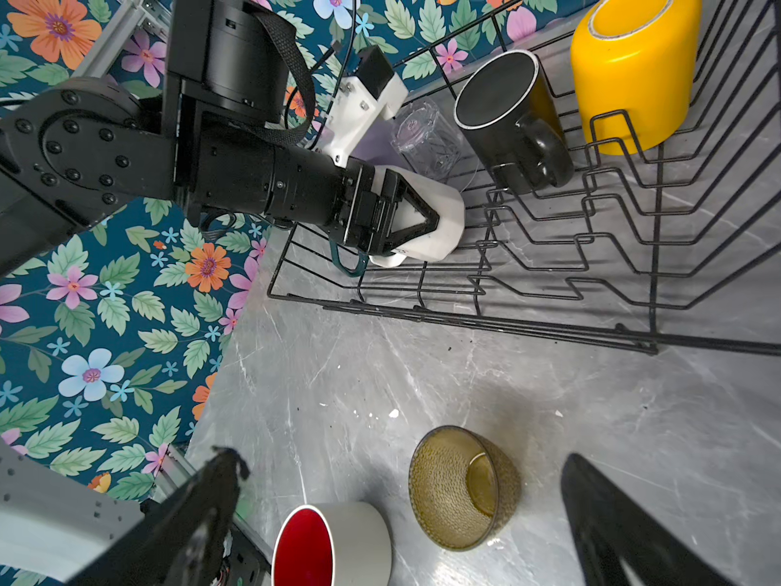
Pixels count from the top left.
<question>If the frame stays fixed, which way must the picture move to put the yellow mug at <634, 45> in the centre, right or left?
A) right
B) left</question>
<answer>B)</answer>
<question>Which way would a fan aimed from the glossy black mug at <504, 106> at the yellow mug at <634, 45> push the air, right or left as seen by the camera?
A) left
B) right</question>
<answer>B)</answer>
